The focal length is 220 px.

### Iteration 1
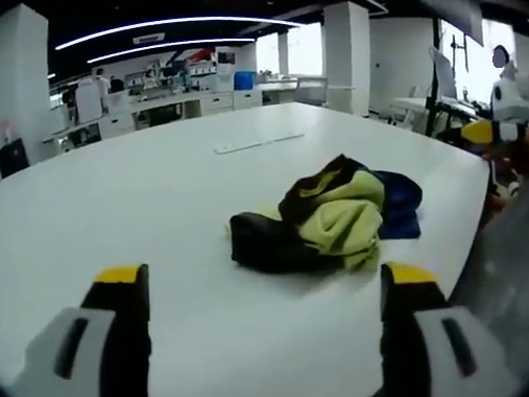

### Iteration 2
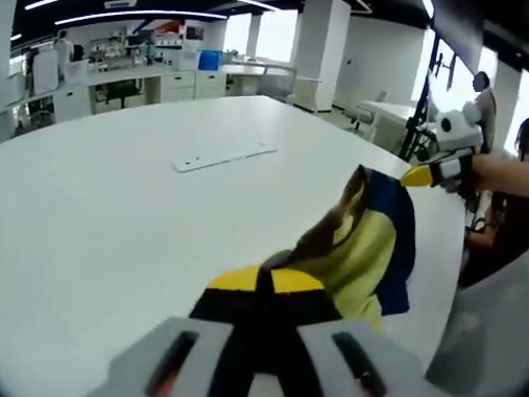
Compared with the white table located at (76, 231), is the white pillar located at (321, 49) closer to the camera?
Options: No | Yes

No

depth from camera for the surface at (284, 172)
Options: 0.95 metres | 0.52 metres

0.52 metres

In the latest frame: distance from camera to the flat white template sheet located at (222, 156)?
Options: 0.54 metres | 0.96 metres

0.54 metres

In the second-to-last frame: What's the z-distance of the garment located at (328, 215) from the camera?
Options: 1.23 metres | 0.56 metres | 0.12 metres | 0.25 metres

0.25 metres

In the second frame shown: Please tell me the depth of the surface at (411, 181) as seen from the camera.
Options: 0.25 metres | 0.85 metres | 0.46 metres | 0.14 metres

0.25 metres

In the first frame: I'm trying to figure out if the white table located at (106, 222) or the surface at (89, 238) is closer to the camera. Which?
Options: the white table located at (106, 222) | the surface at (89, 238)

the surface at (89, 238)

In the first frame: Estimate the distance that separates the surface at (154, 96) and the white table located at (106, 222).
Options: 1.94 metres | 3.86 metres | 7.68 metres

3.86 metres

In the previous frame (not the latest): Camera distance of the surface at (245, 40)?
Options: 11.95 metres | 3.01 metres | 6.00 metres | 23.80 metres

6.00 metres

